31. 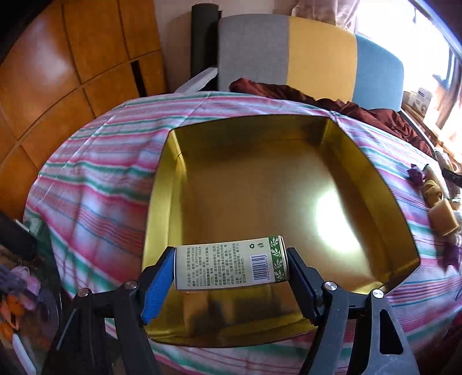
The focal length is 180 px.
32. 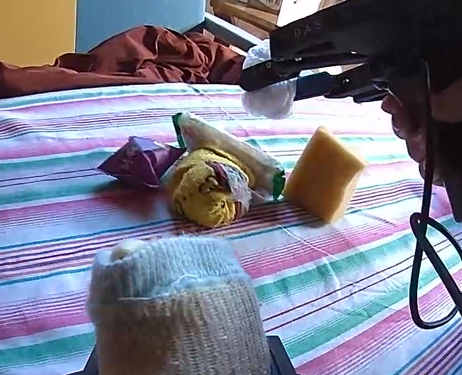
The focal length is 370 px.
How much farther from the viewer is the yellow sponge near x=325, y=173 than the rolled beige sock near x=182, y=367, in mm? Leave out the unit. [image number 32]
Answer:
242
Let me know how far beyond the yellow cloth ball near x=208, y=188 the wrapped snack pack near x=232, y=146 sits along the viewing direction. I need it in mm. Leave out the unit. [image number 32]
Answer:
53
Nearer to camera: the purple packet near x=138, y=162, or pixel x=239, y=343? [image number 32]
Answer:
pixel x=239, y=343
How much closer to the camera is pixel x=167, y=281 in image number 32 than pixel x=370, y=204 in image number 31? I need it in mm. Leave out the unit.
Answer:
108
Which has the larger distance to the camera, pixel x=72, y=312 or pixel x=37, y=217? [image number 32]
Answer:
pixel x=37, y=217
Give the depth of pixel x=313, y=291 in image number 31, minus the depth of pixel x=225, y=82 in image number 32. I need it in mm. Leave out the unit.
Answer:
-661
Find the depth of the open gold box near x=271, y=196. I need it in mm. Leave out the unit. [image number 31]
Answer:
223
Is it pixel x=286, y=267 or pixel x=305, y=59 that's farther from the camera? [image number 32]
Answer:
pixel x=286, y=267
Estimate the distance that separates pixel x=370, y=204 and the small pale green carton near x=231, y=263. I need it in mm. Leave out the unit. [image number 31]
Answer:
222
